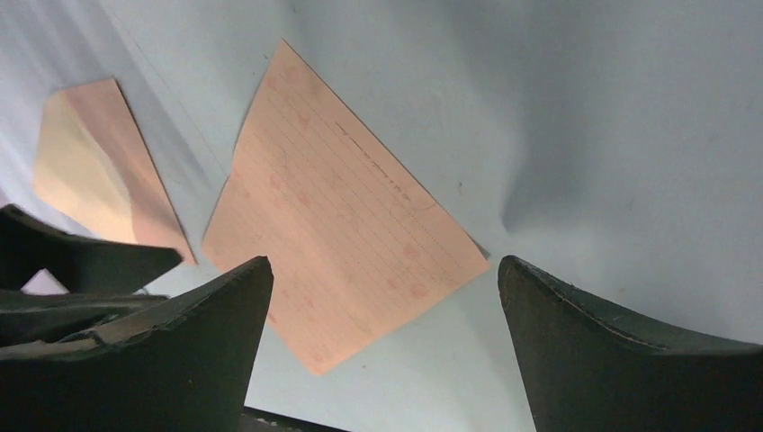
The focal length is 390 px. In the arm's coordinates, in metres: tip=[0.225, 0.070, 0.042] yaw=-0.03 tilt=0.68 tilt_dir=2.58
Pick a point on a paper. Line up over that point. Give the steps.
Paper: pixel (324, 206)
Spot straight below the gripper: (428, 221)
Gap right in the picture ≈ -0.063 m
Gap up in the picture ≈ -0.013 m, ignoring height (the point only appears above the landing spot because of the viewpoint)
Picture right, in the arm's axes = (cos(yaw), sin(yaw)) = (cos(-0.03), sin(-0.03)) = (1.000, -0.030)
Picture up, in the arm's axes = (-sin(yaw), cos(yaw)) = (0.030, 1.000)
Move = gap right × picture right + gap up × picture up = -0.063 × (1.000, -0.030) + (-0.013) × (0.030, 1.000) = (-0.063, -0.011) m
Target = tip + move = (0.225, 0.070) + (-0.063, -0.011) = (0.162, 0.059) m
Length of the move = √((-0.063)² + (-0.011)²) = 0.064 m
Lined up to begin with (within 0.02 m)? 0.064 ≥ 0.02, so no
